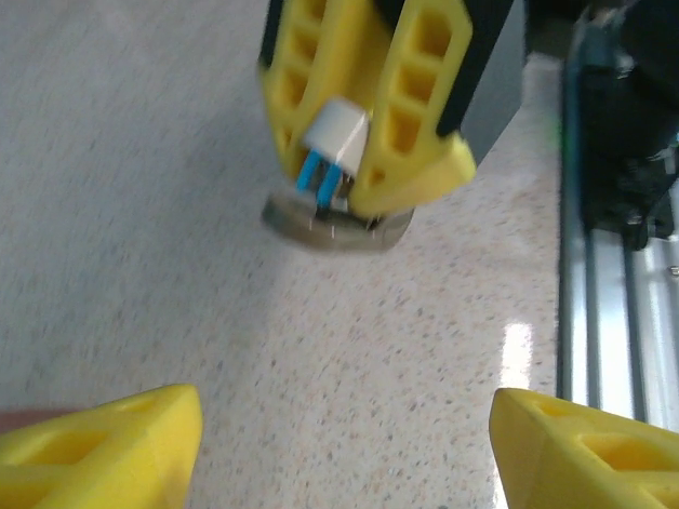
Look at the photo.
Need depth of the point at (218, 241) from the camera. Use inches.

13 inches

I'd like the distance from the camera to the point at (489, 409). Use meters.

0.27 meters

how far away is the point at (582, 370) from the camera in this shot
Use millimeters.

286 millimeters

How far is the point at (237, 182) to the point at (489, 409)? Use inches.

10 inches

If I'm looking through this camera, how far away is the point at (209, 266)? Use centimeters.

33 centimeters

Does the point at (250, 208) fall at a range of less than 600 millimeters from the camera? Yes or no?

Yes

